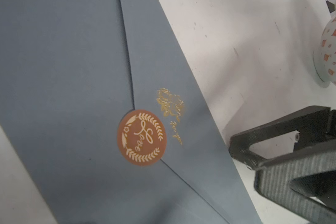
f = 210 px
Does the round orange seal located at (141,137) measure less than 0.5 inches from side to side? no
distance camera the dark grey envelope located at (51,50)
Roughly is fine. about 4 inches
